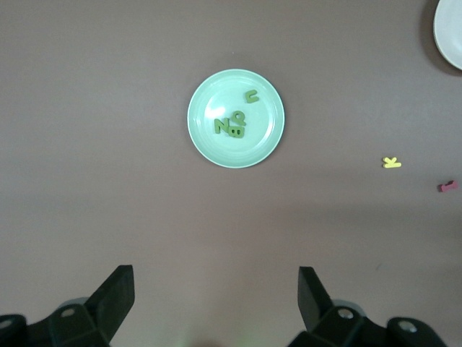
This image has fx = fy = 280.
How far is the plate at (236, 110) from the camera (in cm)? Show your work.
True span: about 20.0 cm
Edges: (236, 69), (236, 168)
Span in the image = 168 - 69 = 99 px
Depth = focal length * true span / span in the image = 280 * 20.0 / 99 = 56.6 cm
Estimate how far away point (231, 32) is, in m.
0.571
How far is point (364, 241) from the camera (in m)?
0.624
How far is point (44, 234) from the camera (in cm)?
66.4
